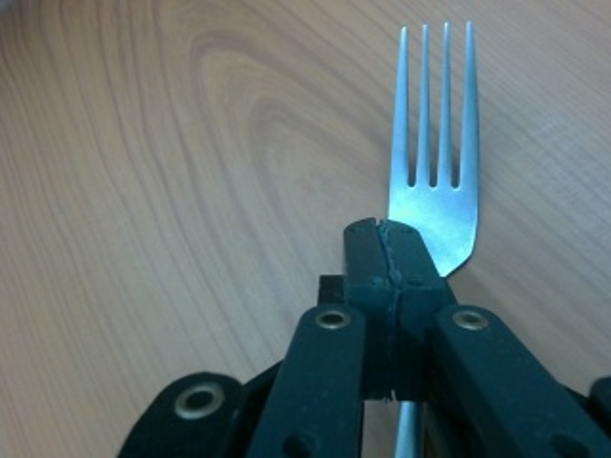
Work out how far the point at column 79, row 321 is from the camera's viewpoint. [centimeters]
14.5 cm

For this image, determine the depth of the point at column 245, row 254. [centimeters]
12.9 cm

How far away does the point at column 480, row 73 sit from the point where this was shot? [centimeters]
12.1 cm

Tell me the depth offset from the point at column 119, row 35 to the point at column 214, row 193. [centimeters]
-4.6 cm

